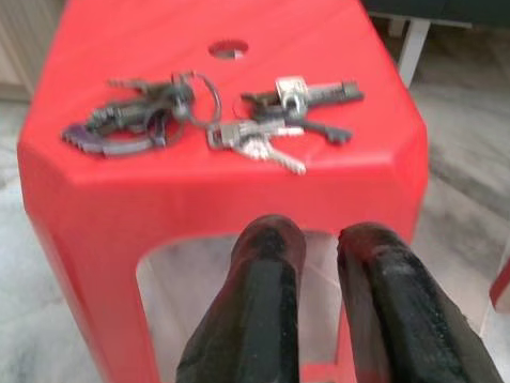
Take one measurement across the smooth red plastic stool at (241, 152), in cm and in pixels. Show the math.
Actual span ≈ 27.7 cm
Edges: (43, 243), (400, 81)
Span in the image = √((400 - 43)² + (243 - 81)²) = 392 px
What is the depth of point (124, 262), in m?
0.299
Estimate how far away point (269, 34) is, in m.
0.354
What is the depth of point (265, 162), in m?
0.262
